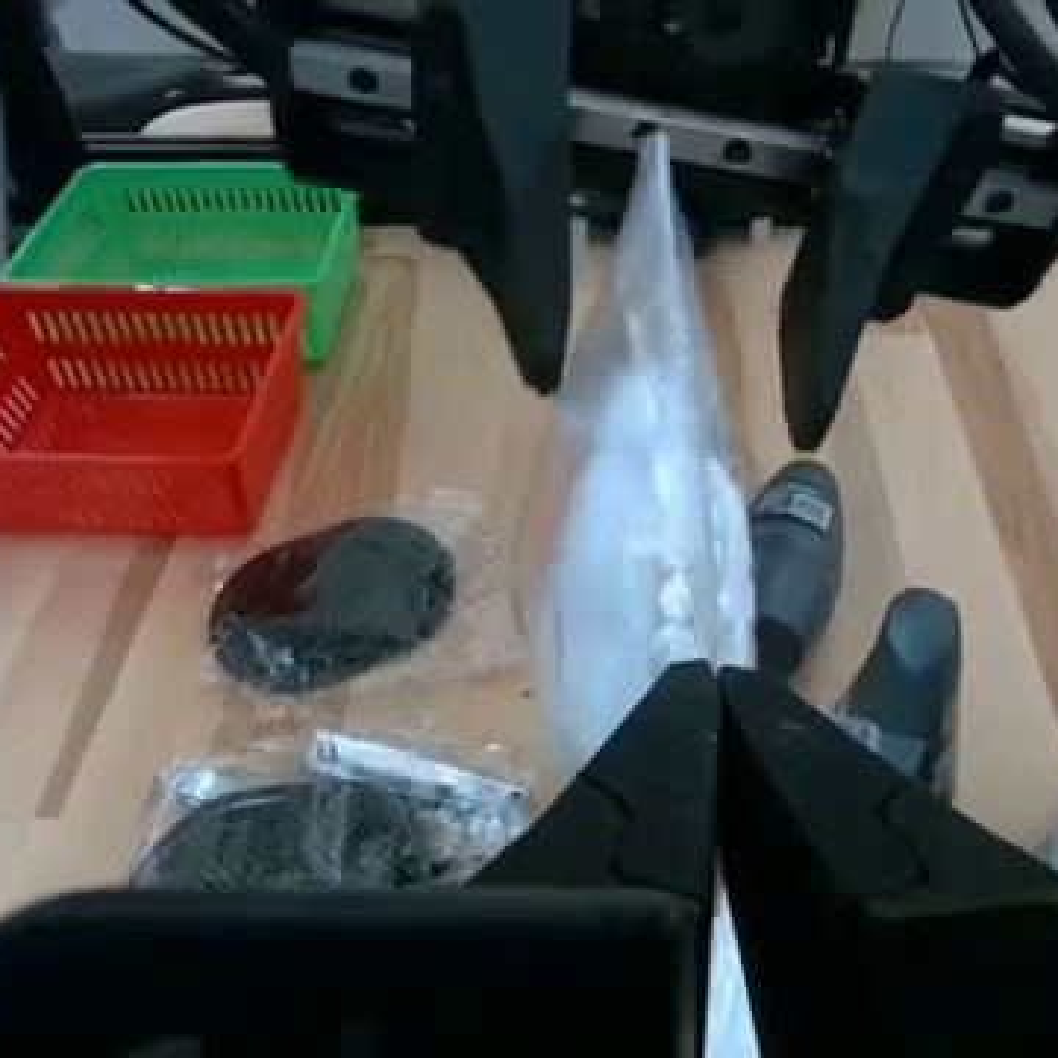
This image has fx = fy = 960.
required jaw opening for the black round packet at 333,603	9.9 centimeters
